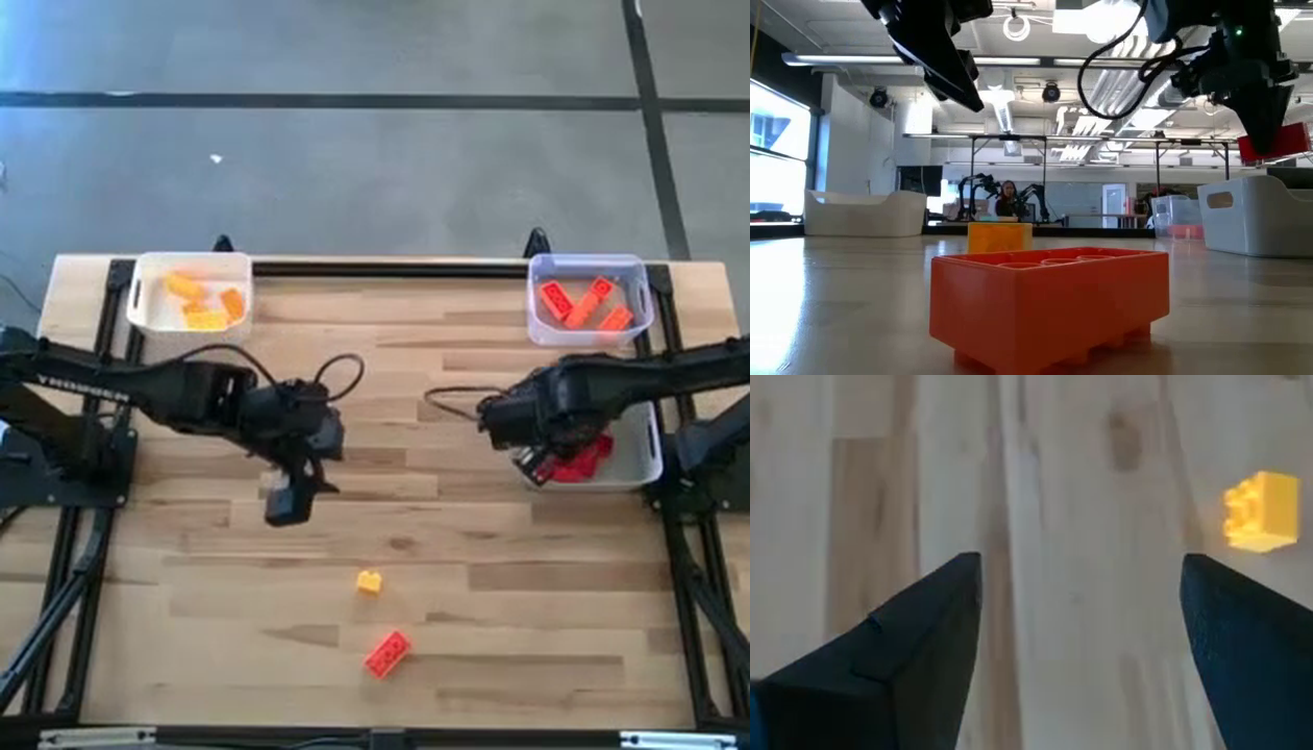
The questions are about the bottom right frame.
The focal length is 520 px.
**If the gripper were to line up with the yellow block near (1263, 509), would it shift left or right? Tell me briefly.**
Right, as far as I can tell.

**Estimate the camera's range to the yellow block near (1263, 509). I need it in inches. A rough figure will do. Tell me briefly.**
Around 10 in.

